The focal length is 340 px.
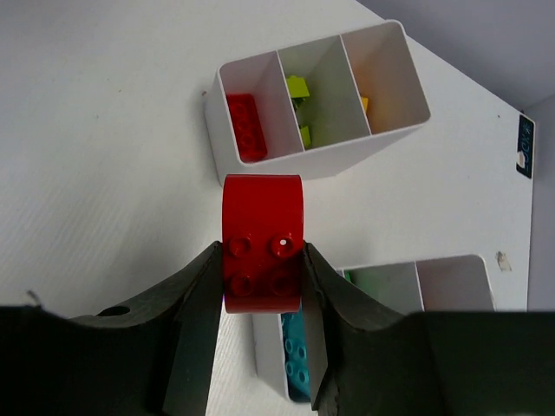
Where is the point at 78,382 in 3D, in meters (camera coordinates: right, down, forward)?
(-0.027, 0.023, 0.045)

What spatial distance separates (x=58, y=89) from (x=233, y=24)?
198 mm

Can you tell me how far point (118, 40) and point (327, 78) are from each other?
208mm

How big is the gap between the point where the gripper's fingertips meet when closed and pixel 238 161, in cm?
13.5

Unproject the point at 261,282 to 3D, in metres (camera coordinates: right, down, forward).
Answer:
(-0.006, 0.027, 0.133)

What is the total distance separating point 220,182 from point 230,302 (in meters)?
0.205

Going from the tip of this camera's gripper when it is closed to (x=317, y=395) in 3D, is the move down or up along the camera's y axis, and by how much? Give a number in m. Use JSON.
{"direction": "down", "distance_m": 0.030}

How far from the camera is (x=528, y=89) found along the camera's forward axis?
55.6 cm

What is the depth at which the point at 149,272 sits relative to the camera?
0.291 meters

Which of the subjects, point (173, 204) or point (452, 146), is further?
point (452, 146)

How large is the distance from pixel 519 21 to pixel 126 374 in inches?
24.48

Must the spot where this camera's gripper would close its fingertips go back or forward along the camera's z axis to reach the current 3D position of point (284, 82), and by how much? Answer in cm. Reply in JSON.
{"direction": "forward", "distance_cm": 12.8}

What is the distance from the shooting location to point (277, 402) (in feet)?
1.003

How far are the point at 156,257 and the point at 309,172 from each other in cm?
16.3

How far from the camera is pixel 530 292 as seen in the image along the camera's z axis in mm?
459

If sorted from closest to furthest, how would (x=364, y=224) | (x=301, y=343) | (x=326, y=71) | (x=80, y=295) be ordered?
(x=301, y=343), (x=80, y=295), (x=326, y=71), (x=364, y=224)

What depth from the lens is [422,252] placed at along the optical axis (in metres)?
0.408

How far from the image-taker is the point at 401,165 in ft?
1.407

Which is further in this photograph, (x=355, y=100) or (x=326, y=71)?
(x=326, y=71)

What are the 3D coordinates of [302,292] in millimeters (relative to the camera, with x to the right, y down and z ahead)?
(9, 30, 129)

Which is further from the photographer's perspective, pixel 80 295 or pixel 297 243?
pixel 80 295

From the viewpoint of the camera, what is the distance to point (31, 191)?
0.893ft

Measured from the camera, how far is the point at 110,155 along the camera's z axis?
0.301 metres

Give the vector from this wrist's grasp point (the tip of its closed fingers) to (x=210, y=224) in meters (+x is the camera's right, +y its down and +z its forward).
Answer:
(-0.057, -0.006, 0.171)

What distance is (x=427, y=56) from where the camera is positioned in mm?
499

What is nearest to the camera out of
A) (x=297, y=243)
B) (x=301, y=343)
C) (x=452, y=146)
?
(x=297, y=243)

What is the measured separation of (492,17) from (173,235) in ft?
1.711
